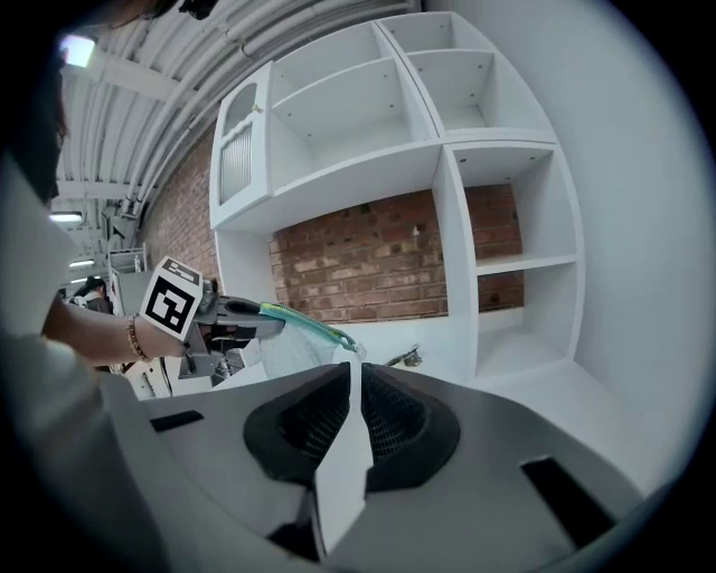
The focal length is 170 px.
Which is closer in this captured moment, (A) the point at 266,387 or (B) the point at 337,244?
(A) the point at 266,387

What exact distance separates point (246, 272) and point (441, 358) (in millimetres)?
724

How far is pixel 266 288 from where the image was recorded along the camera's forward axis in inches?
26.40

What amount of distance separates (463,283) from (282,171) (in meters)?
0.55

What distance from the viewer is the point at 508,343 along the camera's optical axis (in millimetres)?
373

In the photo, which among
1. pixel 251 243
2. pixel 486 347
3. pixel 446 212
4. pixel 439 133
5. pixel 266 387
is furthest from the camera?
pixel 251 243

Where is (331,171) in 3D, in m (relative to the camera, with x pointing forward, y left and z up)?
(0.325, 0.055, 0.240)

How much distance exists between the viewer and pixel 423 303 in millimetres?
612

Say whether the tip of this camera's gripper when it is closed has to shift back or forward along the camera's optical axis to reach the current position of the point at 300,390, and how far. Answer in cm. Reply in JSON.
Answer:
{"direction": "back", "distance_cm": 4.2}

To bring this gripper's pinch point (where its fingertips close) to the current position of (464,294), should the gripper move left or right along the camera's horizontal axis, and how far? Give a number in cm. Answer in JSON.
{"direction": "right", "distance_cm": 23.4}

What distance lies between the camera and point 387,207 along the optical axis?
596mm

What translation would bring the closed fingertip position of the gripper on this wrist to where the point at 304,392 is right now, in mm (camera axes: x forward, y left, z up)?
(-43, 15, 6)

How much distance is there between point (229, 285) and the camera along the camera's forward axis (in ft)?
1.67

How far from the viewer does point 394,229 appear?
23.72 inches

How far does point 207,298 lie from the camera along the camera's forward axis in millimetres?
179

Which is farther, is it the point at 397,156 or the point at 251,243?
the point at 251,243

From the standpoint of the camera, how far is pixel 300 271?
2.439ft

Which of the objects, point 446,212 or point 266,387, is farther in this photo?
point 446,212

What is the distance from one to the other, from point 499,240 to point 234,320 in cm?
76.9

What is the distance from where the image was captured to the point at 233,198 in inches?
15.90

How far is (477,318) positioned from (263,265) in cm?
75.2

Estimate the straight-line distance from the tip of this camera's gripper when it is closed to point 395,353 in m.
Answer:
0.45

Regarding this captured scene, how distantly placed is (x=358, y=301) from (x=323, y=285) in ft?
0.55

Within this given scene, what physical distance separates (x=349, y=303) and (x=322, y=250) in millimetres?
253

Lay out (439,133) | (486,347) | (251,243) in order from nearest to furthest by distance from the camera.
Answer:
(439,133), (486,347), (251,243)

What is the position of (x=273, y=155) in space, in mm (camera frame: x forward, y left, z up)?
(376, 233, 355)

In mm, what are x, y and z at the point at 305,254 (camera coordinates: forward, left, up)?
(722, 226, 124)
